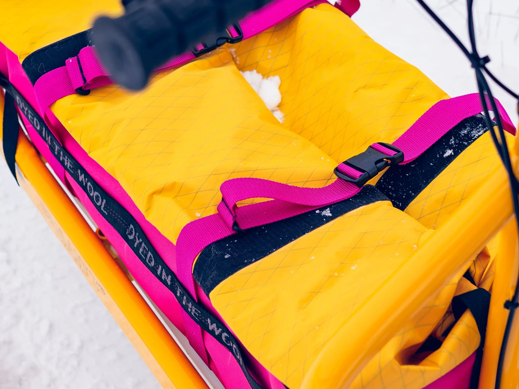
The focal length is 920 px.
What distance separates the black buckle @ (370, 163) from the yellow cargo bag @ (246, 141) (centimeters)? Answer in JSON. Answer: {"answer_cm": 12.1}
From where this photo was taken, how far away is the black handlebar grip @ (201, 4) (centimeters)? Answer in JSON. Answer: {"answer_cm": 41.4}
